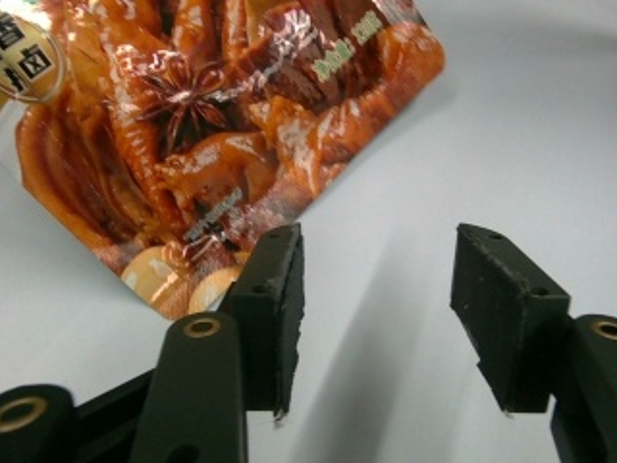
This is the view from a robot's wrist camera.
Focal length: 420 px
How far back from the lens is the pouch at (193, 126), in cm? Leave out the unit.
15
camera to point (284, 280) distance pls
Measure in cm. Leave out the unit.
8
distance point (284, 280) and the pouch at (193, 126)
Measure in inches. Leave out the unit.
4
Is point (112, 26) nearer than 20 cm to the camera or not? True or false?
True.
